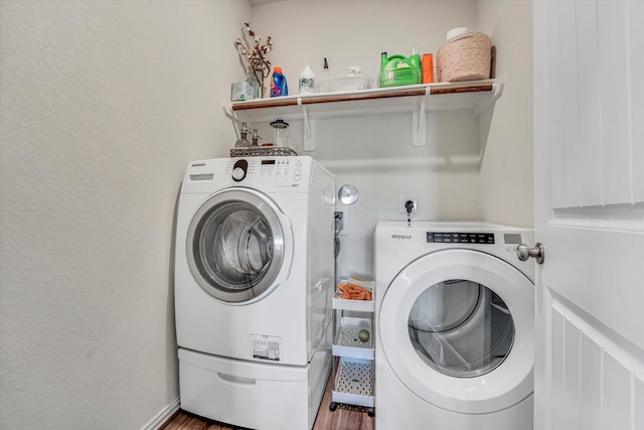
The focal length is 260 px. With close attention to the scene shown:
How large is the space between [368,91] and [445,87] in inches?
16.1

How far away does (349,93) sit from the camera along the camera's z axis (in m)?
1.47

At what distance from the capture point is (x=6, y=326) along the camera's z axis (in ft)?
2.18

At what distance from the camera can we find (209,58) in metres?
1.49

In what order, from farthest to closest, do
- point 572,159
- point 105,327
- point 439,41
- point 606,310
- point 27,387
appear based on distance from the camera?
point 439,41, point 105,327, point 27,387, point 572,159, point 606,310

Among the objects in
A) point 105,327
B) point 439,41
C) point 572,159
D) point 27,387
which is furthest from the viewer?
point 439,41

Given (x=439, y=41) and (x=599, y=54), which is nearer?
(x=599, y=54)

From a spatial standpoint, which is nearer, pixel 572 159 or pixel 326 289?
pixel 572 159

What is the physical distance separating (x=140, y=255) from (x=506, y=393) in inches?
59.1

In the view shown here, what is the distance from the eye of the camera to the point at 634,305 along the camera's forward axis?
1.19 ft

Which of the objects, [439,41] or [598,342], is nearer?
[598,342]

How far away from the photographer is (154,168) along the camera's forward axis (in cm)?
110

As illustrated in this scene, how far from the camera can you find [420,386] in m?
0.99

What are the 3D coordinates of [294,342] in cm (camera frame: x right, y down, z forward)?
(-11, 51, 102)

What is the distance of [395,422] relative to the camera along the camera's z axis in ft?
3.39

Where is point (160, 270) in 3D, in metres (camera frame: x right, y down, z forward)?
(-0.72, 0.25, 1.13)

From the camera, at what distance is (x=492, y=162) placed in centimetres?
144

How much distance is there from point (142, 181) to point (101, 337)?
585 millimetres

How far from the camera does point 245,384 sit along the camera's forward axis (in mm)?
1085

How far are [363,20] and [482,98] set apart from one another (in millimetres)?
984

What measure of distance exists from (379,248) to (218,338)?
791 mm

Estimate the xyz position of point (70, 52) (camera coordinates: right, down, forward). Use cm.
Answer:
(-79, -51, 80)

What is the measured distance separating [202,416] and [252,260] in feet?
2.38
